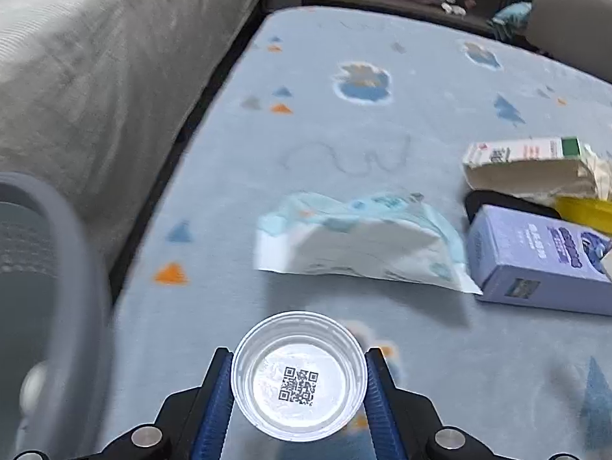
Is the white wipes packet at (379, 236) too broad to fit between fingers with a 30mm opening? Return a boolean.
True
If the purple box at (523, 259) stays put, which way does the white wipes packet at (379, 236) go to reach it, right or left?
Right
